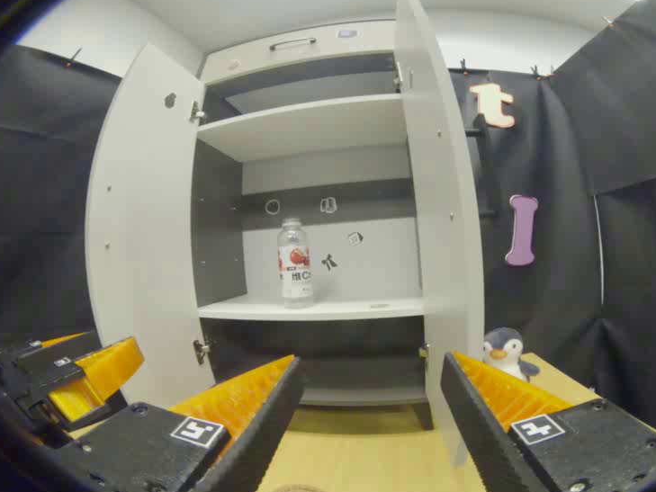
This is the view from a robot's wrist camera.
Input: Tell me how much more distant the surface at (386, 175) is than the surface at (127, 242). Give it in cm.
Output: 41.0 centimetres
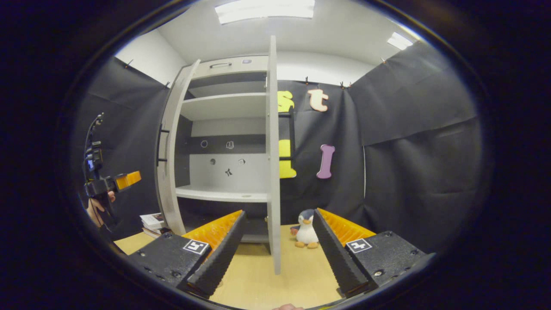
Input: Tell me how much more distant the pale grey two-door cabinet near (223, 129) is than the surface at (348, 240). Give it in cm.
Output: 71.5 centimetres
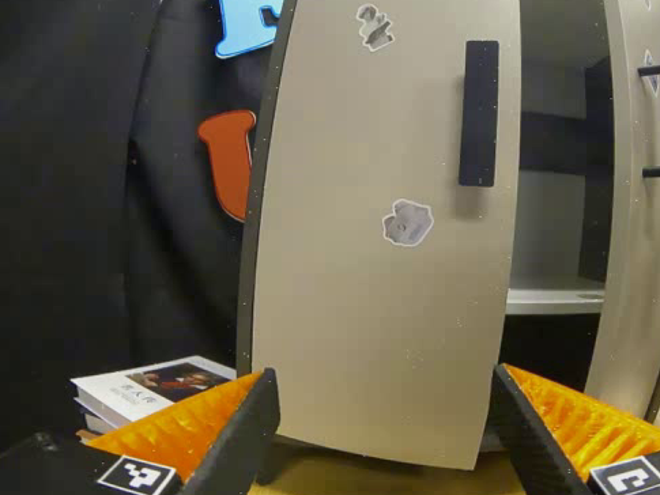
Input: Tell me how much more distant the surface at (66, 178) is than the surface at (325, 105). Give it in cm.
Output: 37.1 centimetres
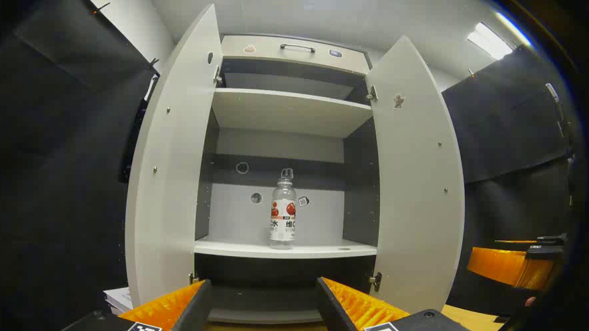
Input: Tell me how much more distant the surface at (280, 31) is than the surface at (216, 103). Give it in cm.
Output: 118.1 centimetres
